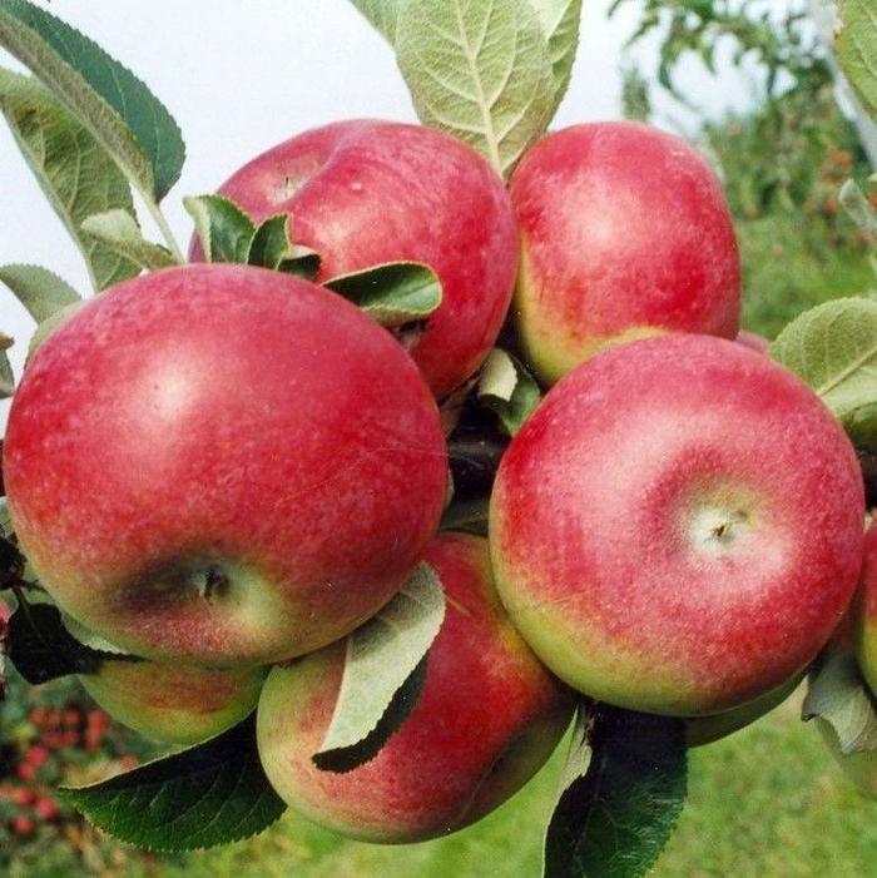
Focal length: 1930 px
**Question:** Checking: how far is the point at (218, 600) from my camera right now in cm? No need to be exact.
**Answer:** 37 cm

**Question:** Which lies at the greater depth: the point at (128, 616) or the leaf located at (187, 795)?
**Answer:** the leaf located at (187, 795)

**Question:** Measure the apple located at (678, 526) to the leaf located at (187, 795), straight line. In cm, please. No need to be exact.
**Answer:** 13 cm

**Question:** How far away from the viewer does the point at (415, 237) sit in cm? No need to be exact.
**Answer:** 40 cm

**Question:** Quick one: depth of the apple located at (678, 526) in cm? No need to be exact.
**Answer:** 38 cm

**Question:** Based on this photo, what's the distance between the point at (218, 600) and the point at (415, 237) in cm? No need to be exact.
**Answer:** 9 cm

